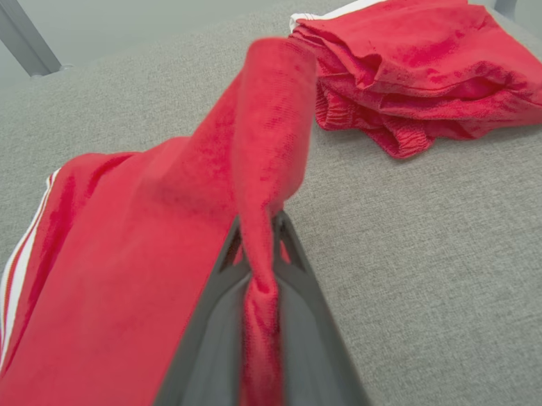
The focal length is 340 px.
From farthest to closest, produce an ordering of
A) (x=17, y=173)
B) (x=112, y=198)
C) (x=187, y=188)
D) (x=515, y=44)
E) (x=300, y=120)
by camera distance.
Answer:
(x=17, y=173)
(x=515, y=44)
(x=112, y=198)
(x=187, y=188)
(x=300, y=120)

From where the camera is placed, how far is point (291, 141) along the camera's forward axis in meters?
0.089

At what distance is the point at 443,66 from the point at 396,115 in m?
0.038

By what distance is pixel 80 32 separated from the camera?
62.1cm

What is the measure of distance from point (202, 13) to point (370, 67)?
57.5cm

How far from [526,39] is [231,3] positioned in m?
0.518

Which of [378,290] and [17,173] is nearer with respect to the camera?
[378,290]

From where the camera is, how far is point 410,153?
218 millimetres

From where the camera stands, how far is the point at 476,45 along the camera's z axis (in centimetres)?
22.8

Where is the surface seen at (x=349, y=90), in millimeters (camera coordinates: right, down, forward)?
(46, -66, 202)

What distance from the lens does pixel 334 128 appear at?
226 millimetres

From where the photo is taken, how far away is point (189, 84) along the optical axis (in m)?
0.310

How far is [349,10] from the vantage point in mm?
282

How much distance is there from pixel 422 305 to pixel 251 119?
0.458 ft

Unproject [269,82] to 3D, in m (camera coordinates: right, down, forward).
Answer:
(0.000, -0.031, 0.088)

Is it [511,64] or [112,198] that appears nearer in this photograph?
[112,198]

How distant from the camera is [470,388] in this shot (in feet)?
0.508

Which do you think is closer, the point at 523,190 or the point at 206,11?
the point at 523,190

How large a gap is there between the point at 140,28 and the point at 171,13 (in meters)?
0.069

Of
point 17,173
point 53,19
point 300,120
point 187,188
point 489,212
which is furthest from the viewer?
point 53,19

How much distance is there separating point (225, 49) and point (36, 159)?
0.206 meters

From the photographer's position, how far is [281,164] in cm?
8.9

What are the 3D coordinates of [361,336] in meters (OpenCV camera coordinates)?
(0.045, 0.066, 0.172)
